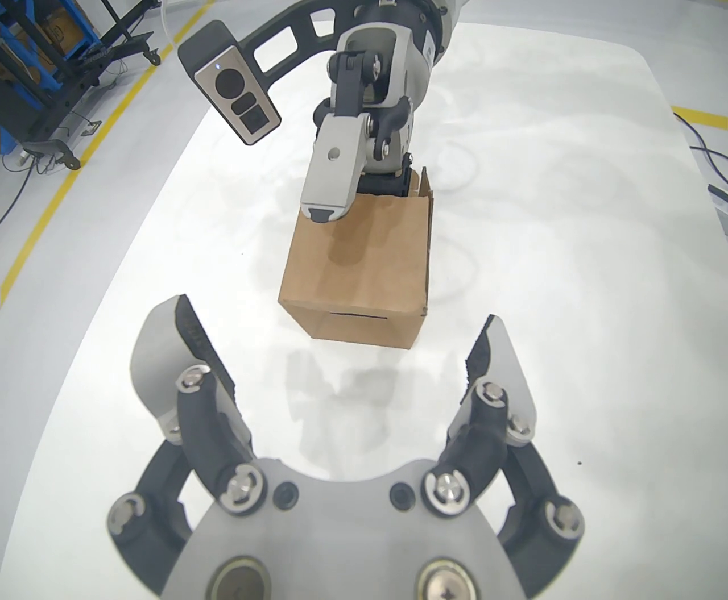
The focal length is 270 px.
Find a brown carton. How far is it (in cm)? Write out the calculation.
Position in the image: (355, 275)
Edge pixels: (289, 252), (428, 259)
Span in the image = √((428 − 289)² + (259 − 252)²) = 139 px
Physical span ≈ 8.2 cm
Distance = focal length × physical span / span in the image = 270 × 8.2 / 139 = 15.9 cm
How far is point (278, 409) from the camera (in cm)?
20.6
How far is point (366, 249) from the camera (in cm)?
16.1
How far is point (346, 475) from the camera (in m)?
0.185
